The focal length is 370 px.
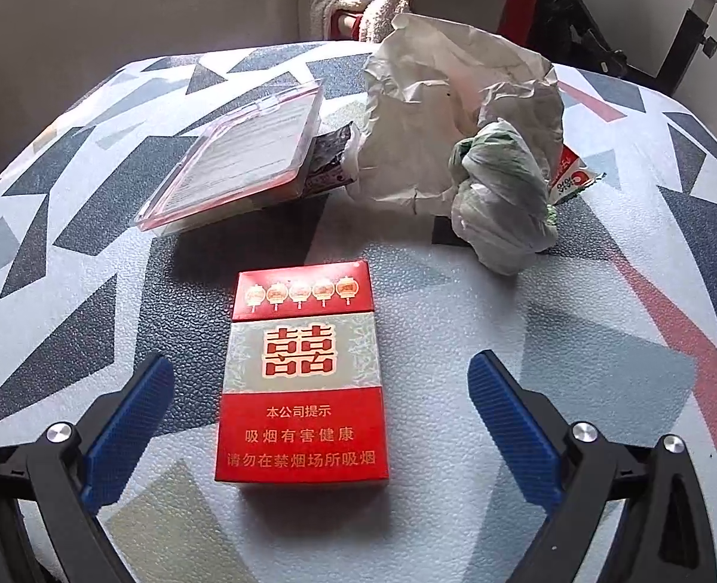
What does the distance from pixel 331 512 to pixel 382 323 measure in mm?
82

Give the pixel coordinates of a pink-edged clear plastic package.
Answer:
(241,157)

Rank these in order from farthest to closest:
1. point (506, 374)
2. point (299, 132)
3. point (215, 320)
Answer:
1. point (299, 132)
2. point (215, 320)
3. point (506, 374)

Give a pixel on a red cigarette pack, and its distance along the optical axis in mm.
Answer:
[302,379], 121 mm

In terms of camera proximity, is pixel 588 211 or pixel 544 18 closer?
pixel 588 211

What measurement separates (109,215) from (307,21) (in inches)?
38.69

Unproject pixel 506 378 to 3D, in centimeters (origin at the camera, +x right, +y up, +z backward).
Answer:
(4.3, -2.5, -9.8)

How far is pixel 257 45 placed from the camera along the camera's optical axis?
96.4 cm

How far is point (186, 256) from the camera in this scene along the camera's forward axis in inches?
7.47

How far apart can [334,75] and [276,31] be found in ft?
2.928

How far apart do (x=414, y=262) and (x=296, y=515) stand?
12.5 centimetres

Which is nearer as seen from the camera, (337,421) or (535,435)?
(535,435)

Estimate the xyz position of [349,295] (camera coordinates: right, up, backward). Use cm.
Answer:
(-0.3, -0.1, -14.0)

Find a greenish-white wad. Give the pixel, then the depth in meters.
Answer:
[502,197], 0.137 meters

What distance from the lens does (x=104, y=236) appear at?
20.5 centimetres

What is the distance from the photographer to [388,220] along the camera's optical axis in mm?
197

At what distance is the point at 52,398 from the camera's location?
13.6cm

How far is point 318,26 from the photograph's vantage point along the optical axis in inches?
31.47

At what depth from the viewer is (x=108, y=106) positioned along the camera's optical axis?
35.5 centimetres

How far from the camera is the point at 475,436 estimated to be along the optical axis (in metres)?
0.128

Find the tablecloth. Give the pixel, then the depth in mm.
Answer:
(621, 350), 140 mm
